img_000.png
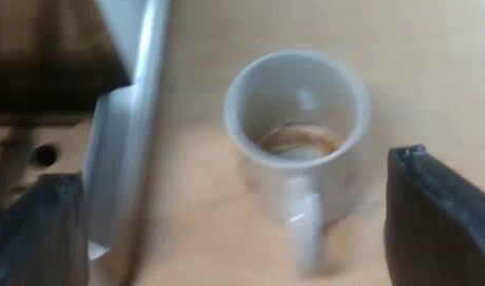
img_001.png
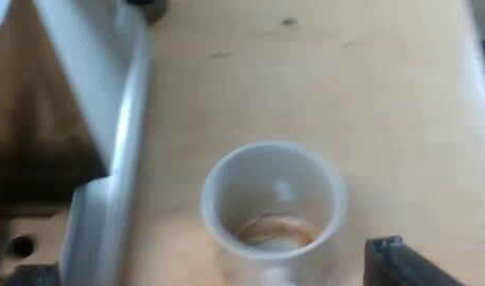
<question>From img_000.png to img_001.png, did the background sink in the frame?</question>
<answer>yes</answer>
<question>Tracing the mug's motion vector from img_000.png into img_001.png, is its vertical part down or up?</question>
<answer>down</answer>
